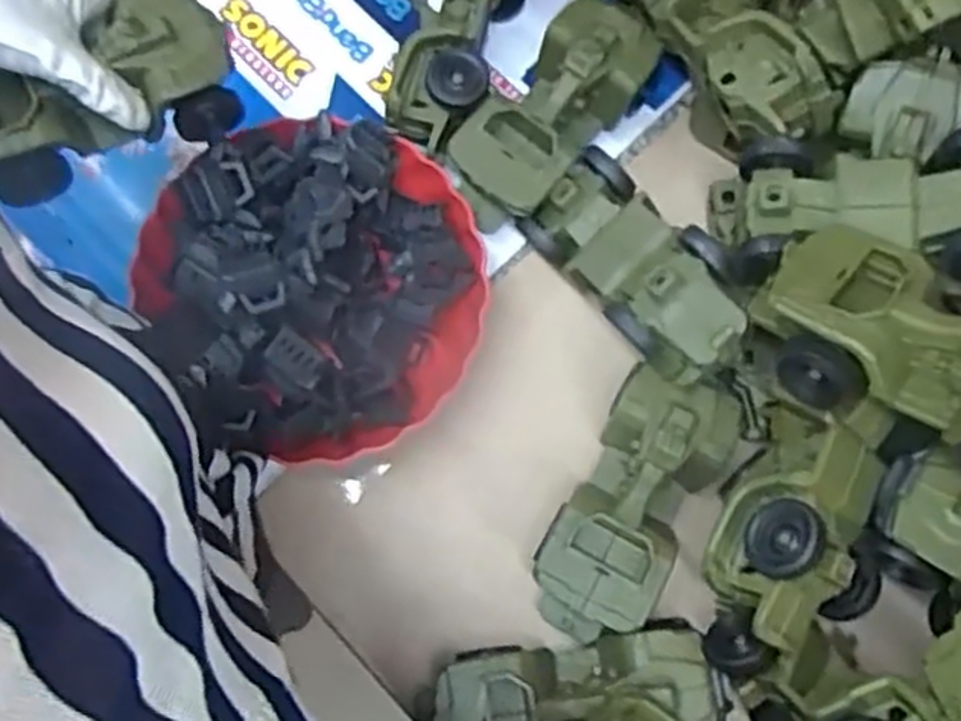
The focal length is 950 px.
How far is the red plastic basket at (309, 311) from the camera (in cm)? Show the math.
Opposite edges: (131, 288), (487, 288)
Actual span ≈ 24.8 cm
Span in pixels = 487 - 131 = 356 px
Depth = focal length × actual span / span in pixels = 950 × 24.8 / 356 = 66.2 cm
